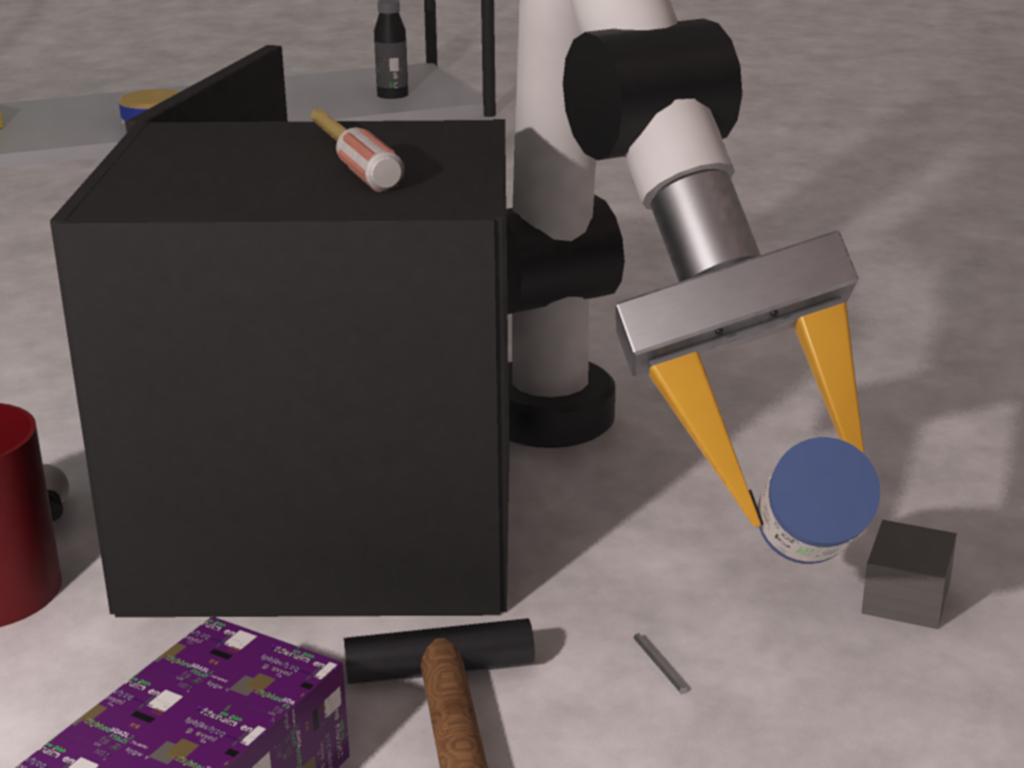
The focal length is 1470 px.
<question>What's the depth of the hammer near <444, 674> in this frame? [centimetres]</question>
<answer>82.6</answer>
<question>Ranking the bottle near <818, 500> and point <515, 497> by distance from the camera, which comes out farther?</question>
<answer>point <515, 497></answer>
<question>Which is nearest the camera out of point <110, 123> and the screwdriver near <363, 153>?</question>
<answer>screwdriver near <363, 153></answer>
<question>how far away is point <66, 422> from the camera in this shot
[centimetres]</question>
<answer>117.2</answer>
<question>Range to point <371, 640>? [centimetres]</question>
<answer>85.5</answer>
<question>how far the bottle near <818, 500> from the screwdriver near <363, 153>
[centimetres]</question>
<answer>32.5</answer>
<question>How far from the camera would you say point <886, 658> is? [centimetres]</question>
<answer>87.8</answer>
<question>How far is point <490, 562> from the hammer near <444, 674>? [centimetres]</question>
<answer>9.9</answer>
